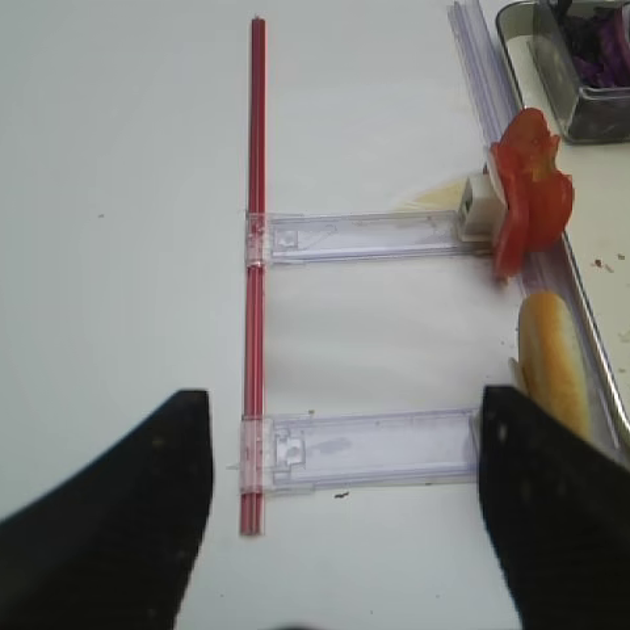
[request] Distance from the end of the fingers to the tomato slices near [529, 194], please. [mm] Roughly is fine. Digits only.
[reply] 276
